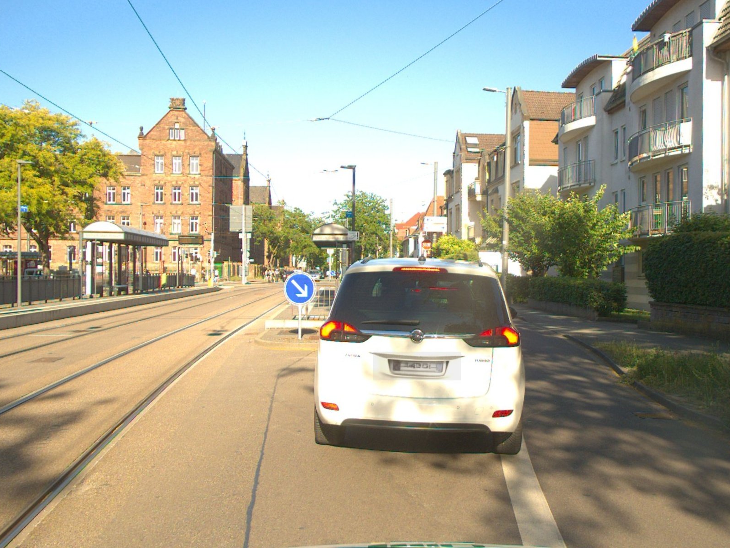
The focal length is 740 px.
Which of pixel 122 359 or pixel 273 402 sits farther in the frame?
pixel 122 359

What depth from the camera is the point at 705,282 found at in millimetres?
16137

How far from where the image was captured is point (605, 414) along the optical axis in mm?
8284

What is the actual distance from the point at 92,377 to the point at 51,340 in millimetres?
6267

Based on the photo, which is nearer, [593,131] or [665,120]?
[665,120]

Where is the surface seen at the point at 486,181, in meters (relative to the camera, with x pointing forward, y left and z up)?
(63.68, -10.56, 7.66)

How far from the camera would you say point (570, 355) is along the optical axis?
14.3m

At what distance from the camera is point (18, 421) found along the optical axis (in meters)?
7.67

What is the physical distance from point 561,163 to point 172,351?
3087 centimetres

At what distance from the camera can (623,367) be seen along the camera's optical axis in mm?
12030

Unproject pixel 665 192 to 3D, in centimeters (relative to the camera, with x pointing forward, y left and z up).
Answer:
(2761, -1140, 292)

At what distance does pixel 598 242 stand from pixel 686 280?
11346 millimetres

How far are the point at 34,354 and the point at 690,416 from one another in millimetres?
11206

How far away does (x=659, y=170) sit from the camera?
28066 mm

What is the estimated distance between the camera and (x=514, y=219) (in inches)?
1350

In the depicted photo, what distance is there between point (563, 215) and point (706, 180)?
5865mm

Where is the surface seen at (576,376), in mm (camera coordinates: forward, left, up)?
(11507, -3332, -1526)

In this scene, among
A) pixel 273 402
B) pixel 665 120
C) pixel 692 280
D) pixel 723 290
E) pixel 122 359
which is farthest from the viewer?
pixel 665 120

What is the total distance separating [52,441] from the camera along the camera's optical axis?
22.0 feet

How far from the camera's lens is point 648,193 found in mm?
29051

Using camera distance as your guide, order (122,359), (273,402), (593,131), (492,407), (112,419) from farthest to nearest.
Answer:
(593,131) > (122,359) > (273,402) > (112,419) > (492,407)

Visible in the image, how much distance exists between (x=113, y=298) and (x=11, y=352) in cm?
1697

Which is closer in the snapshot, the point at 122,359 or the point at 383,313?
the point at 383,313
